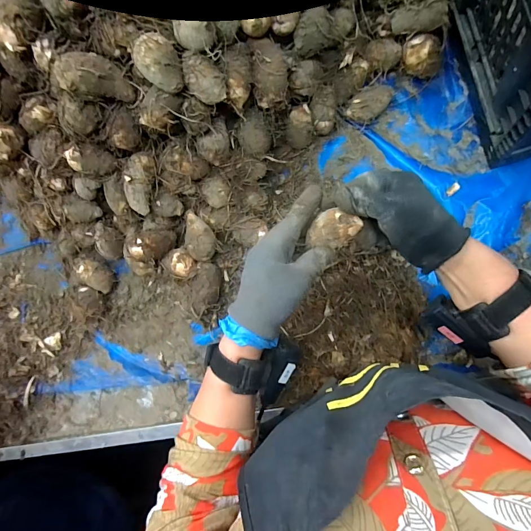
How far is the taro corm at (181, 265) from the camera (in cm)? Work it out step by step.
Edge pixels: (168, 253), (192, 276)
Real size: about 4.9 cm
Size in the image = sqrt((192 - 168)^2 + (276 - 253)^2) = 33 px
Focal length: about 340 px
Distance from the camera = focal length * real size / size in the image = 340 * 4.9 / 33 = 50.5 cm
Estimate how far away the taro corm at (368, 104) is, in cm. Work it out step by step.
Edge pixels: (349, 120), (389, 86)
Real size: about 7.2 cm
Size in the image = sqrt((389 - 349)^2 + (120 - 86)^2) = 52 px
Distance from the camera = focal length * real size / size in the image = 340 * 7.2 / 52 = 47.1 cm
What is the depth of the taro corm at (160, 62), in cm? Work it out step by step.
Edge pixels: (141, 34), (177, 93)
Real size: about 6.9 cm
Size in the image = sqrt((177 - 141)^2 + (93 - 34)^2) = 69 px
Distance from the camera = focal length * real size / size in the image = 340 * 6.9 / 69 = 34.0 cm
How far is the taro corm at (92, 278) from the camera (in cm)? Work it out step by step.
Edge pixels: (73, 266), (114, 285)
Real size: about 6.9 cm
Size in the image = sqrt((114 - 73)^2 + (285 - 266)^2) = 45 px
Distance from the camera = focal length * real size / size in the image = 340 * 6.9 / 45 = 52.1 cm
